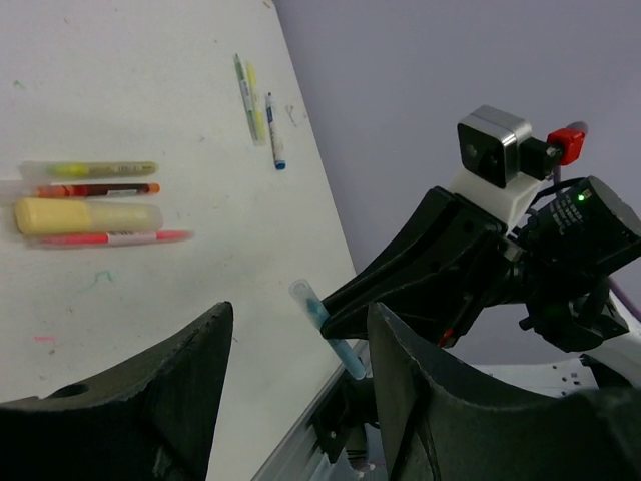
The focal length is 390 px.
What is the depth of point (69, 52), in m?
0.32
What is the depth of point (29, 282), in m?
0.25
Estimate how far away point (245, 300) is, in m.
0.45
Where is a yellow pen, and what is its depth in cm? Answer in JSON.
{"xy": [52, 170], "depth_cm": 27.8}
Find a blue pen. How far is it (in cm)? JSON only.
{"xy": [301, 291], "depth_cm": 23.2}
